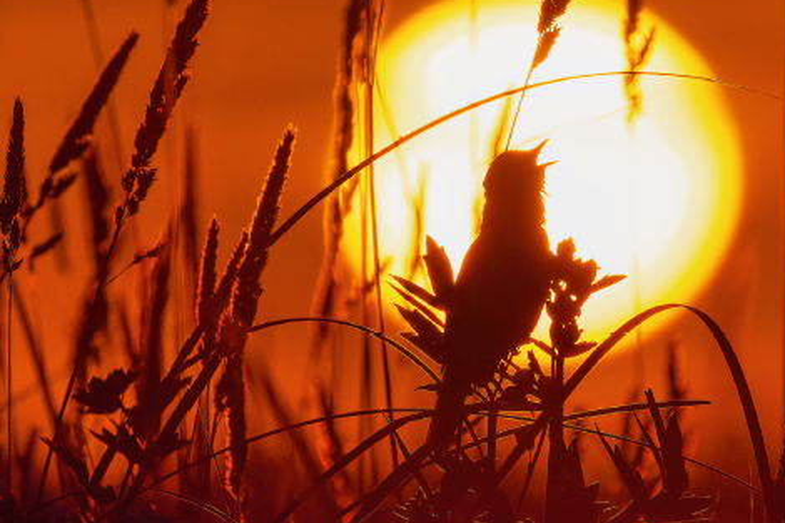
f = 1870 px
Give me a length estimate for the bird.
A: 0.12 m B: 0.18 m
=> A: 0.12 m
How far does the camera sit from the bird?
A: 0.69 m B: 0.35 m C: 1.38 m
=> A: 0.69 m
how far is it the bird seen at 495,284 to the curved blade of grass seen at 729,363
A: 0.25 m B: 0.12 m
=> B: 0.12 m
